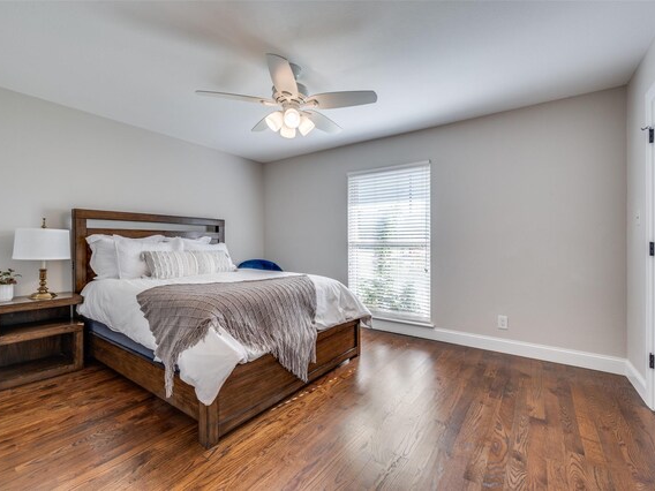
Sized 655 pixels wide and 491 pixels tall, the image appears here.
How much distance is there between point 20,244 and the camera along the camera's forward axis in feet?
8.41

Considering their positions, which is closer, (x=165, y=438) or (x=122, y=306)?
(x=165, y=438)

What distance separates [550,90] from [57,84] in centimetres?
426

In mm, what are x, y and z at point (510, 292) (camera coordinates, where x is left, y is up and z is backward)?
(-1857, -474, -3048)

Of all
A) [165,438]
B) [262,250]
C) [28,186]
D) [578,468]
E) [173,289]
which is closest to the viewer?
[578,468]

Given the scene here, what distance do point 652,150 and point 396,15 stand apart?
1943mm

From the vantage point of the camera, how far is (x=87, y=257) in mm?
3160

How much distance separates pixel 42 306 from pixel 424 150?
4007 millimetres

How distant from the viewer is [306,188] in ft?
15.2

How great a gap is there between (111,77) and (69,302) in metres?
1.96

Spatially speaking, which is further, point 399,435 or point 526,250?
point 526,250

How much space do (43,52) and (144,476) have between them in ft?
9.24

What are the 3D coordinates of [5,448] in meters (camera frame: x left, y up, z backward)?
(1.77, -1.12, -1.74)

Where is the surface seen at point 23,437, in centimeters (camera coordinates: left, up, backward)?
(177, -112, -183)

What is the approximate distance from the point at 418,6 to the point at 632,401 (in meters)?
2.97

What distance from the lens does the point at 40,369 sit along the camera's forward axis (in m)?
2.64

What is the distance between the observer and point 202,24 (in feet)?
6.23

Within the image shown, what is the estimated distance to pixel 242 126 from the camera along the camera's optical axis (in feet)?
11.6

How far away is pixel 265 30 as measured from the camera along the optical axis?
1929mm

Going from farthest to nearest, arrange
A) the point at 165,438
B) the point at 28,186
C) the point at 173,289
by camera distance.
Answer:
the point at 28,186 > the point at 173,289 > the point at 165,438

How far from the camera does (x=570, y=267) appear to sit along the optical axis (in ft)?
9.02

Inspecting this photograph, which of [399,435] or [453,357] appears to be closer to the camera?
[399,435]

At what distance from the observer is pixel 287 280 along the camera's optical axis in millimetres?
2583
